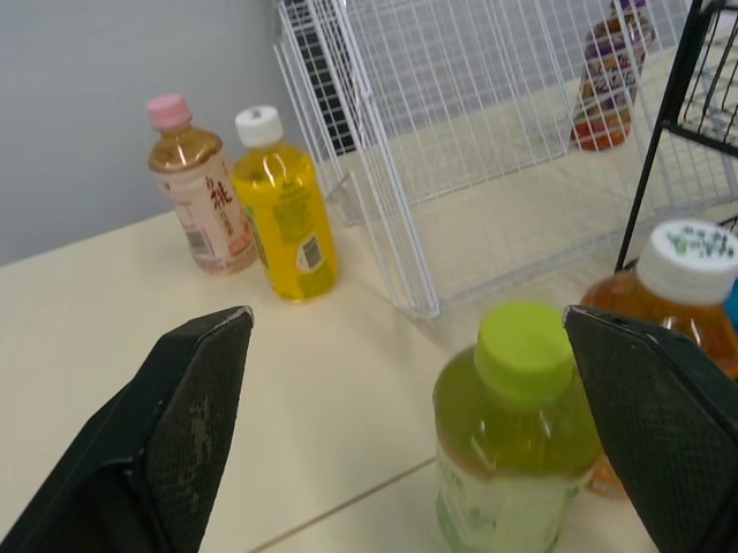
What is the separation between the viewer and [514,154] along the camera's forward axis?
0.522m

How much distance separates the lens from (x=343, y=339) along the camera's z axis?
354 millimetres

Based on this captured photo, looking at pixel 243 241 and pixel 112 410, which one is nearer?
pixel 112 410

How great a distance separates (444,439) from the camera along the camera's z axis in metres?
0.163

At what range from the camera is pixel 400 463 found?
0.905 feet

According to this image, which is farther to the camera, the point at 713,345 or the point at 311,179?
the point at 311,179

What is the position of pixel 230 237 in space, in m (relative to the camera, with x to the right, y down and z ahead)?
(-0.127, -0.036, 0.406)

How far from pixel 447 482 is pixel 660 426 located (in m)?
0.129

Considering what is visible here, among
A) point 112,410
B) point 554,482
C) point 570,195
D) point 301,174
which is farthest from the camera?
point 570,195

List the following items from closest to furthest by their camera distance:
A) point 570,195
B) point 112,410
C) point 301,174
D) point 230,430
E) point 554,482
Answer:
point 112,410 < point 230,430 < point 554,482 < point 301,174 < point 570,195

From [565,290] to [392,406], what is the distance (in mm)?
158

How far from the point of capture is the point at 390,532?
0.249 m

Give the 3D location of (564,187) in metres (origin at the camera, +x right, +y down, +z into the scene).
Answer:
(0.203, -0.095, 0.471)

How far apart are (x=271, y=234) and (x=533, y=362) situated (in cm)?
24.6

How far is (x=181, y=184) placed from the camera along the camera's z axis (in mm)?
362

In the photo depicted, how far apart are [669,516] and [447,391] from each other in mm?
102

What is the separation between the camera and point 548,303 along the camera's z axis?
0.334m

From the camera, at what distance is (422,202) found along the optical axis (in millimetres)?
480

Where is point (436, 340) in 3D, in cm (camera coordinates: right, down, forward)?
(4.9, 4.8, 34.1)

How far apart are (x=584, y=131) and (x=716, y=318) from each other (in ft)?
1.338

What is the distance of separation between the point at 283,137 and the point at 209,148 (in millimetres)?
84

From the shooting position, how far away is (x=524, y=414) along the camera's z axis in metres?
0.147

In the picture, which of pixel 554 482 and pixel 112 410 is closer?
pixel 112 410
